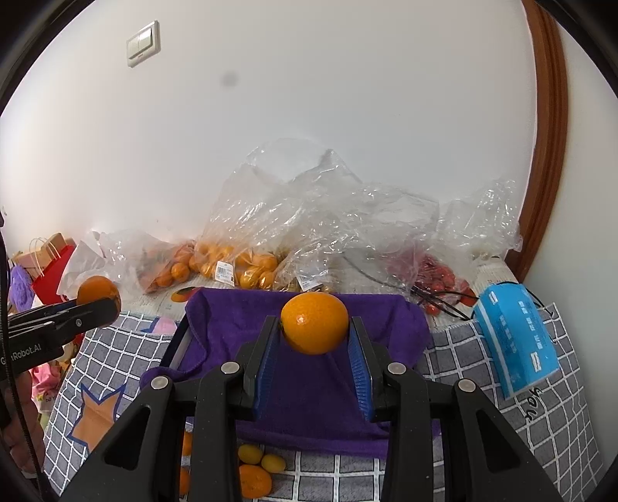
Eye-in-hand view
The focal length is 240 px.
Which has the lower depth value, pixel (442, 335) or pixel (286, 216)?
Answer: pixel (442, 335)
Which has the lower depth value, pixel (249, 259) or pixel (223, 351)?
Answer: pixel (223, 351)
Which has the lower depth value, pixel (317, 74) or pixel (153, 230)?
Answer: pixel (317, 74)
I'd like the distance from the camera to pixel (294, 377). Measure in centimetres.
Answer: 27.5 cm
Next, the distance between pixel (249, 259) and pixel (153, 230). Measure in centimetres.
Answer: 30.9 cm
